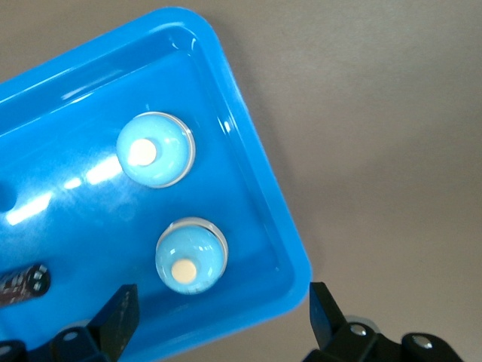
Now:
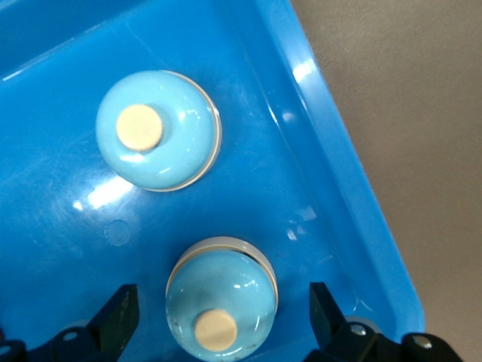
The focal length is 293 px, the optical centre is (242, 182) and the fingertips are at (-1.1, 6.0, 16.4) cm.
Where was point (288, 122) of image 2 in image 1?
[234, 143]
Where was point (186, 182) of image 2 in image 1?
[171, 182]
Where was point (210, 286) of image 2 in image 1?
[182, 246]
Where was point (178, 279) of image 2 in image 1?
[163, 241]
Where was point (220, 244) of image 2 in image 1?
[190, 221]
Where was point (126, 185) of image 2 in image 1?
[133, 181]
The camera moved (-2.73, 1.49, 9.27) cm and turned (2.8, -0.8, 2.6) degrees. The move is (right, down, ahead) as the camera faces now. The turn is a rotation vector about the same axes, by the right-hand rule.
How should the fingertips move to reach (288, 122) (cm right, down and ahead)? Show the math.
In image 1: (234, 143)
Lens distortion: small
Without the rotation = (234, 143) rotated by (-2.8, 0.8, -2.6) degrees = (237, 158)
Shift in x = 237 − 288 = -51 px
Pixels from centre = 237 − 242 = -5 px
Depth = (focal length × move right − pixels from centre × move ahead) ÷ shift = (293 × (-2.73) − (-5) × 9.27) ÷ (-51) = (-799.89 − (-46.35)) ÷ (-51) = -753.54 ÷ (-51) = 14.8 cm
Right of the camera = (x − centre x) × depth ÷ focal length = (288 − 242) × 14.8 ÷ 293 = 2.3 cm
Down from the camera = (y − centre y) × depth ÷ focal length = (122 − 182) × 14.8 ÷ 293 = -3.0 cm
Offset = (right, down, depth) − fingertips = (2.3, -3.0, 14.8) − (-1.1, 6.0, 16.4) = (3.4, -9.0, -1.6) cm
If I closed now, would that point be between the fingertips? no
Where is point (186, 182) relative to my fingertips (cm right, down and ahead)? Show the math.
In image 1: (171, 182)
Lens distortion: small, but the parallax is too slight for a reliable depth
Depth by eye ≈ 14.6 cm
Right of the camera = (x − centre x) × depth ÷ focal length = (186 − 242) × 14.6 ÷ 293 = -2.8 cm
Down from the camera = (y − centre y) × depth ÷ focal length = (182 − 182) × 14.6 ÷ 293 = 0.0 cm
Offset = (right, down, depth) − fingertips = (-2.8, 0.0, 14.6) − (-1.1, 6.0, 16.4) = (-1.7, -6.0, -1.8) cm
If I closed now, would that point be between the fingertips? no
